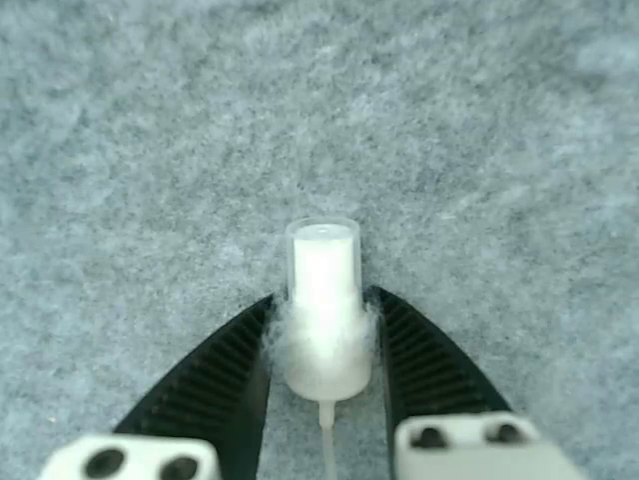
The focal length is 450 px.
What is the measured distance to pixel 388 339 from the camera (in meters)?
0.104

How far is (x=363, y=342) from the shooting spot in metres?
0.111

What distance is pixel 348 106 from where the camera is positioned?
10.0 centimetres

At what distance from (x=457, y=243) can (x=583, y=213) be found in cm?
3.0

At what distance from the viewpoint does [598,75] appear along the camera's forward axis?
96 mm

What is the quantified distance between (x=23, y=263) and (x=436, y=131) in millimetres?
111

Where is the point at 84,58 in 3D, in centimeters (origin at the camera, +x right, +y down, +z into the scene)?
(-5.1, -3.9, 9.8)

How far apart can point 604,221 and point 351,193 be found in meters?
0.062

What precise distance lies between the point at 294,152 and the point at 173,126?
0.028m

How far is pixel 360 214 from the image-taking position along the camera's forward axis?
0.366 ft

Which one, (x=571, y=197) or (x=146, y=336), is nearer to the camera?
(x=571, y=197)

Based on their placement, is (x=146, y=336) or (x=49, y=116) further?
(x=146, y=336)

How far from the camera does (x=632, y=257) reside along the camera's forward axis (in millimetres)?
115

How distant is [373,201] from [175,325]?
2.61 inches

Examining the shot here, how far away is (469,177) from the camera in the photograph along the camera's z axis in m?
0.107

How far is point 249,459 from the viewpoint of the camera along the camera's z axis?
92mm

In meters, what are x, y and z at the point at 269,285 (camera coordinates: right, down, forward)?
(-0.014, 0.012, 0.121)

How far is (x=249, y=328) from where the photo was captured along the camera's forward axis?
0.366ft

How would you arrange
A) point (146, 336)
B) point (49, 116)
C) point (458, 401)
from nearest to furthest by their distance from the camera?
point (458, 401), point (49, 116), point (146, 336)

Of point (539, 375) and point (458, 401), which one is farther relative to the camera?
point (539, 375)

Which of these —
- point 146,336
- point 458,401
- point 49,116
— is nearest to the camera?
point 458,401

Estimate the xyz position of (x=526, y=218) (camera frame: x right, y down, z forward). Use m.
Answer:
(0.051, -0.005, 0.111)
